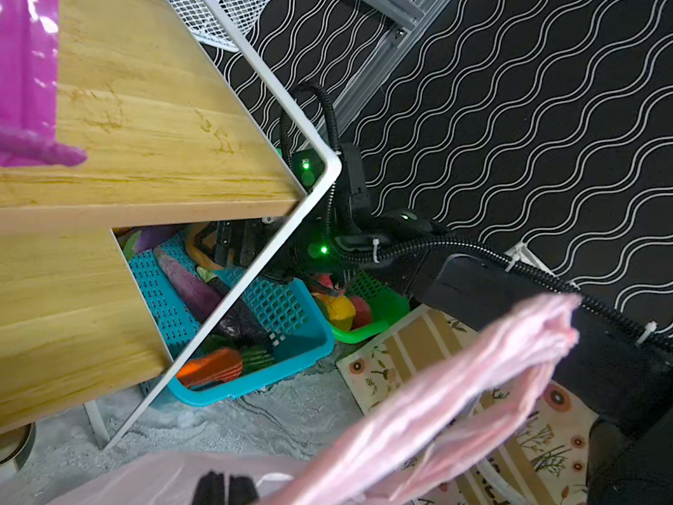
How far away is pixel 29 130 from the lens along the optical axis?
7.2 cm

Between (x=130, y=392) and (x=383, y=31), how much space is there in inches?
26.77

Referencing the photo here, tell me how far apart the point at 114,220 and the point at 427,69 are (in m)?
0.748

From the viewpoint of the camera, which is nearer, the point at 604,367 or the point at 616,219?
the point at 604,367

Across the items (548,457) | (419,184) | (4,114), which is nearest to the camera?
(4,114)

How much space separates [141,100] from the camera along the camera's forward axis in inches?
6.95

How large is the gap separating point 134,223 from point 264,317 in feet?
1.546

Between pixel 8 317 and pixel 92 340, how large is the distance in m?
0.056

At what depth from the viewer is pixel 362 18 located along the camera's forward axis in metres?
0.717

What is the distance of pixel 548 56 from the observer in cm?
70.2

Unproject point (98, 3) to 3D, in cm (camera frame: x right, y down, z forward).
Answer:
(-12.4, -12.3, 20.2)

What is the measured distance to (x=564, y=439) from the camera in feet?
1.786

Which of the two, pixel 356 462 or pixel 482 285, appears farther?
pixel 482 285

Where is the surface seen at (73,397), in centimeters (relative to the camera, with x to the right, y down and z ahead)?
(-16.6, 8.7, 23.8)

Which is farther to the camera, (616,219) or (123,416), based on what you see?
(616,219)

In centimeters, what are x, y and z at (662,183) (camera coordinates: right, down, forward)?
(38.8, -7.9, 64.9)

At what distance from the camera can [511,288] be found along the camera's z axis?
1.328ft

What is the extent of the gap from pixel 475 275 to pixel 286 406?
1.017 ft

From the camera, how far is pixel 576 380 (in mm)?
394

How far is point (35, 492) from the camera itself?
0.316 meters

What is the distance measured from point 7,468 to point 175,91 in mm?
247

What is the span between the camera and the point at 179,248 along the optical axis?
597 mm

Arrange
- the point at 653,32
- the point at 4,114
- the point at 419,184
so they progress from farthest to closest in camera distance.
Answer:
the point at 419,184 > the point at 653,32 > the point at 4,114
